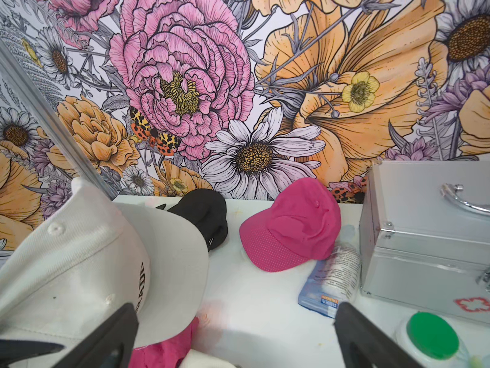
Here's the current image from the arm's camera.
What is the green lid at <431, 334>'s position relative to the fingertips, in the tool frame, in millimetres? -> 209 millimeters right, 136 millimeters down, 72 millimeters forward
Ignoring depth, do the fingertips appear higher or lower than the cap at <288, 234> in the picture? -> lower
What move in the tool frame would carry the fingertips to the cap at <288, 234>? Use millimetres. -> 106 millimeters right, 172 millimeters down, 279 millimeters forward
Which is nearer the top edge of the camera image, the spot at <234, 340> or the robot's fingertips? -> the robot's fingertips
